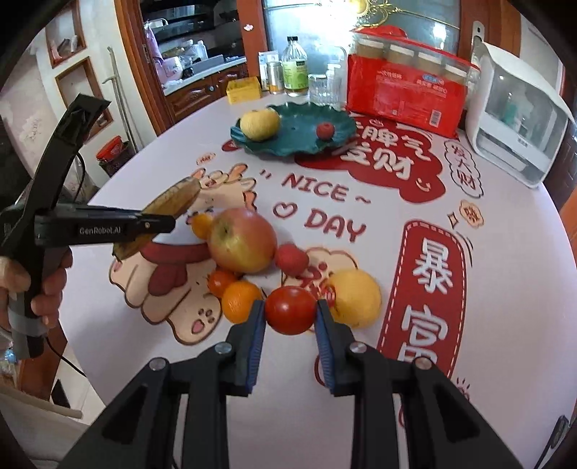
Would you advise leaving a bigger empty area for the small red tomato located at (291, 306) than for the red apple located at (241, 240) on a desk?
no

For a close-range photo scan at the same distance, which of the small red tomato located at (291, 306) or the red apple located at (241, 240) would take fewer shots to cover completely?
the small red tomato

